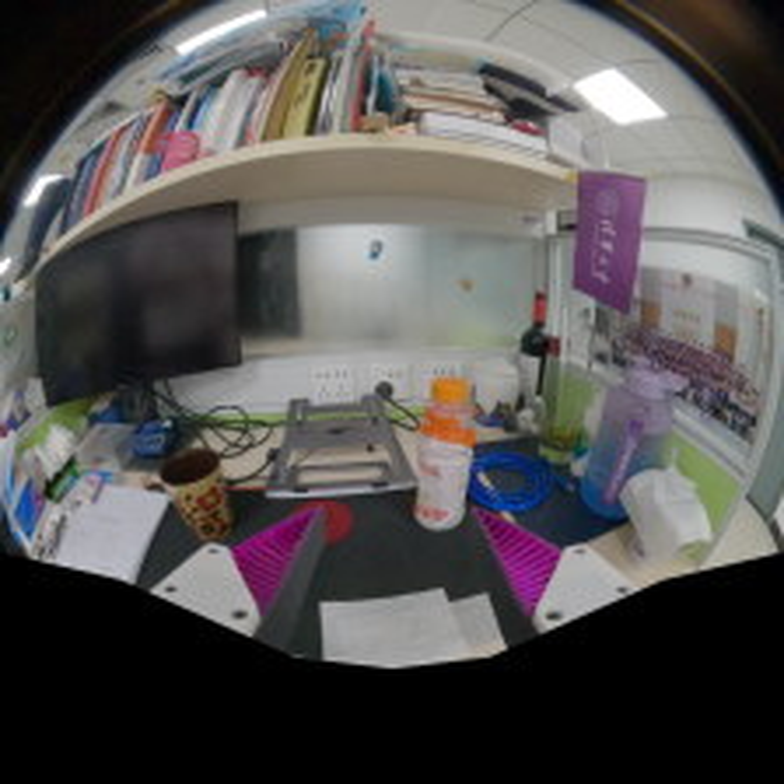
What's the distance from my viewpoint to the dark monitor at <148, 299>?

39.7cm.

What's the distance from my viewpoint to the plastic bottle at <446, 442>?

30.0cm.

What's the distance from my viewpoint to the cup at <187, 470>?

32.9cm.

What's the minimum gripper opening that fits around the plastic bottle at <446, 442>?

Looks like 5.5cm.

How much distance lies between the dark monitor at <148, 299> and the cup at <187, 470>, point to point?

Around 32.8cm, point to point.

